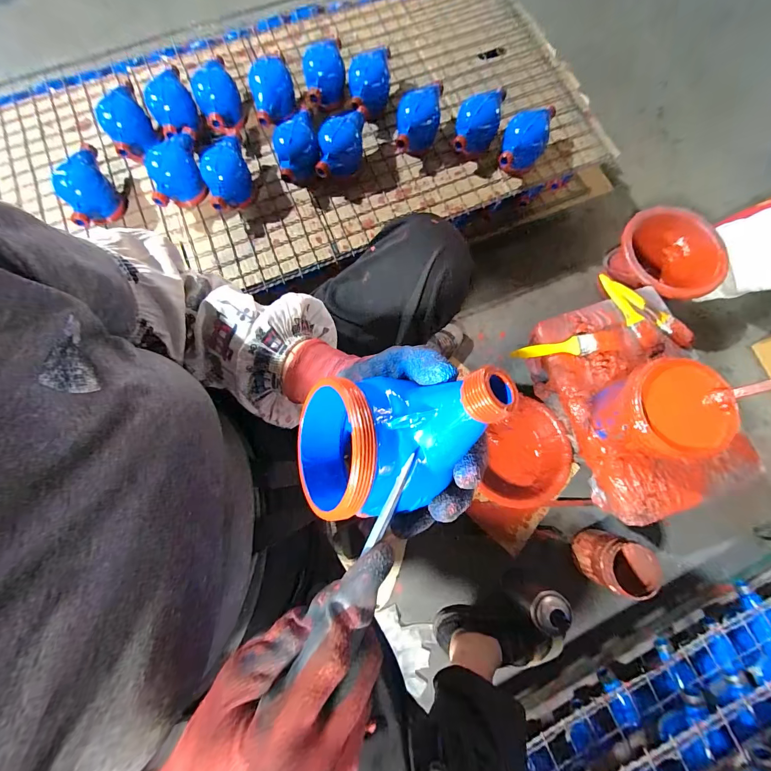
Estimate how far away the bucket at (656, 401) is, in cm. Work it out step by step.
Opposite edges: (591, 407), (738, 408)
True size ≈ 23.5 cm
Size in pixels = √((738 - 591)² + (408 - 407)²) = 147 px
Focal length ≈ 340 px
Distance from the camera = focal length · true size / size in pixels = 340 · 23.5 / 147 = 54.4 cm
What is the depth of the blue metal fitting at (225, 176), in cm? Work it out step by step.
Opposite edges: (215, 141), (239, 208)
True size ≈ 13.5 cm
Size in pixels = √((239 - 215)² + (208 - 141)²) = 71 px
Distance from the camera = focal length · true size / size in pixels = 340 · 13.5 / 71 = 64.6 cm
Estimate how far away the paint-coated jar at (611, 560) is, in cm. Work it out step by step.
Opposite edges: (570, 546), (663, 582)
True size ≈ 19.3 cm
Size in pixels = √((663 - 570)² + (582 - 546)²) = 100 px
Distance from the camera = focal length · true size / size in pixels = 340 · 19.3 / 100 = 65.6 cm
